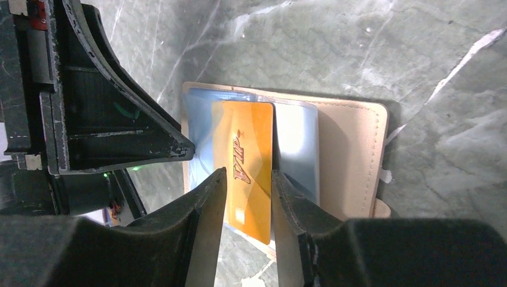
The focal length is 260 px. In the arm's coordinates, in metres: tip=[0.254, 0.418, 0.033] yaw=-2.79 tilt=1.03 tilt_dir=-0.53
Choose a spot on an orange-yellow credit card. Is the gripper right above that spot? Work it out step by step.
Orange-yellow credit card: at (243, 118)
Spot straight below the gripper: (257, 172)
Offset right in the image: about -0.011 m
Offset up in the image: about 0.032 m
Image right, in the arm's axes = (cos(yaw), sin(yaw)) = (cos(-2.79), sin(-2.79)) = (-0.939, -0.344)
Image up, in the arm's axes = (-sin(yaw), cos(yaw)) = (0.344, -0.939)
Move = offset right * image right + offset up * image up = -0.011 * (-0.939, -0.344) + 0.032 * (0.344, -0.939) = (0.021, -0.026) m
New position = tip + move = (0.254, 0.418) + (0.021, -0.026) = (0.275, 0.392) m
Length of the move = sqrt(0.021^2 + (-0.026)^2) = 0.033 m
Lined up (within 0.02 m)? 0.033 >= 0.02, so no
